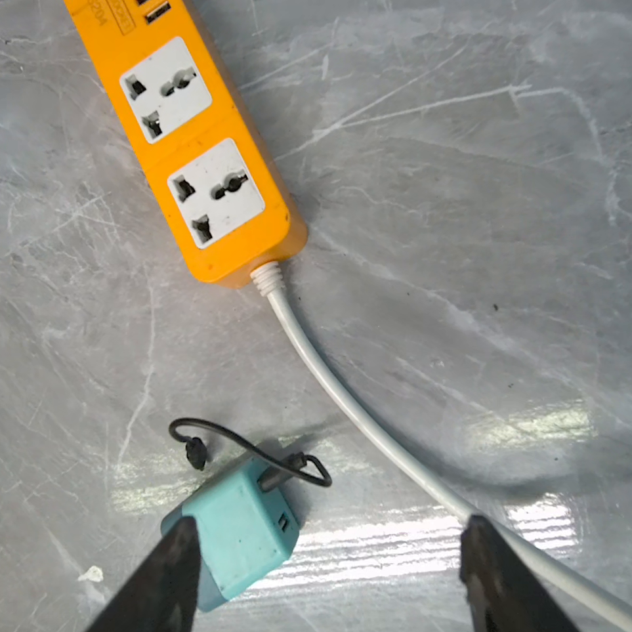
**whats the distance gripper tips -> the teal adapter at (241, 532)
(Unit: m) Round it.**
~0.10 m

